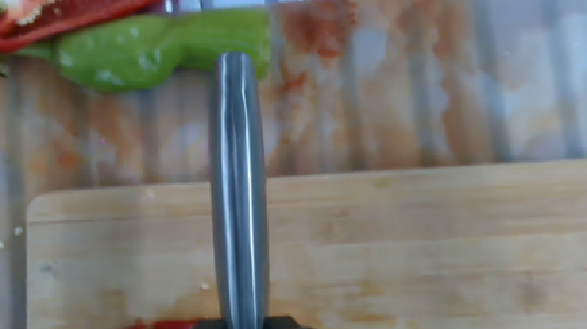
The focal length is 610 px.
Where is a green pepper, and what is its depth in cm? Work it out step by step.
Location: (120, 55)
Edges: (47, 61), (270, 39)
Size in pixels = √((270 − 47)² + (61 − 39)²) = 224 px
Actual size ≈ 12.7 cm
Depth = focal length × actual size ÷ size in pixels = 610 × 12.7 ÷ 224 = 34.6 cm
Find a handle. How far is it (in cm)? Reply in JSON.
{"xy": [238, 181], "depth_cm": 16.1}
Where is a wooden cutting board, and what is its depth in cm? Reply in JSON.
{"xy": [486, 260], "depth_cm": 32.4}
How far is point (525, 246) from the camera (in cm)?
32.4
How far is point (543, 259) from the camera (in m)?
0.32
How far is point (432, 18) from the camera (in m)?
0.36
